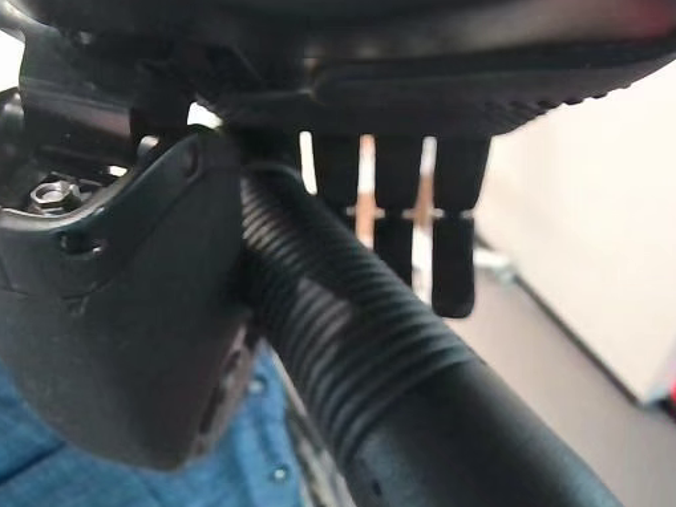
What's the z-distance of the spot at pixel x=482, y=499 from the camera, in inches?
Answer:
I'd estimate 1.9 in.
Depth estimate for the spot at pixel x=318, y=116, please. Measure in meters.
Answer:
Estimated at 0.079 m.
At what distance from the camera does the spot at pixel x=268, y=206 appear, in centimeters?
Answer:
The depth is 9.1 cm.
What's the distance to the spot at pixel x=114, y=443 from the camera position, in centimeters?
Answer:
Around 8.0 cm.
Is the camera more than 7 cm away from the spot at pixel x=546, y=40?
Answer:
nope
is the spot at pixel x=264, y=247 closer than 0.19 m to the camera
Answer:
yep
